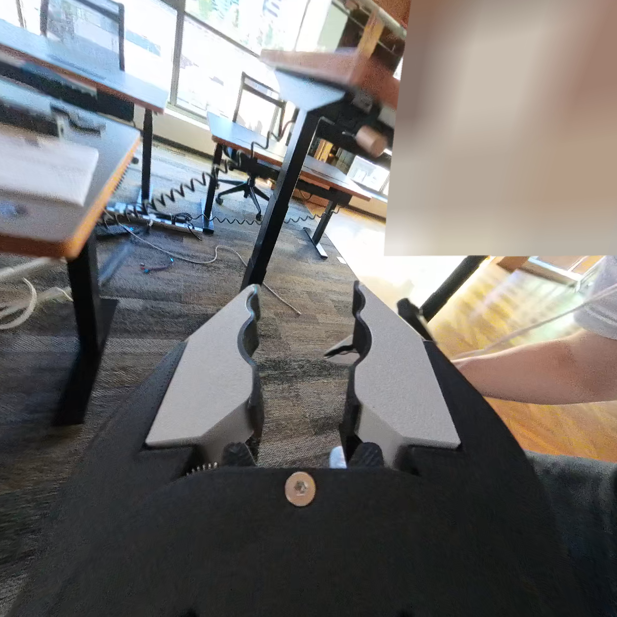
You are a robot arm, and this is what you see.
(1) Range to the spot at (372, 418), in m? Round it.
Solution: I'd say 0.07 m.
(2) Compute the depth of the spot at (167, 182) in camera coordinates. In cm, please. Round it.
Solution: About 231 cm.
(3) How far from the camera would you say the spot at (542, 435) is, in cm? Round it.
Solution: It's 171 cm away.
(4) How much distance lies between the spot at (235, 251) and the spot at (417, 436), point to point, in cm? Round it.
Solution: Around 196 cm, point to point.
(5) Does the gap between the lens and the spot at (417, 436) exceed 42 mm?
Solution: yes
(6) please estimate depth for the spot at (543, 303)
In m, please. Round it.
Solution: Looks like 4.66 m.
